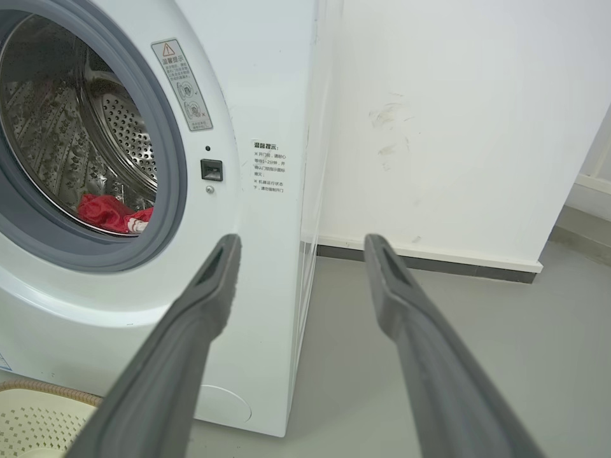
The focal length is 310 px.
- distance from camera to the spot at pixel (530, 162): 824 mm
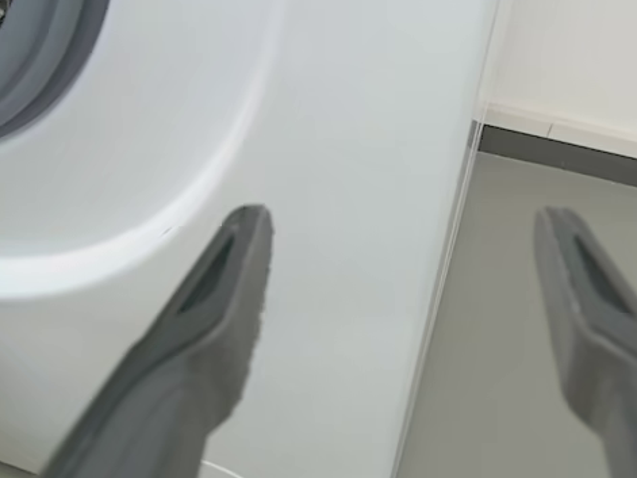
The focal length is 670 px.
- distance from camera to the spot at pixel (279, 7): 206 mm
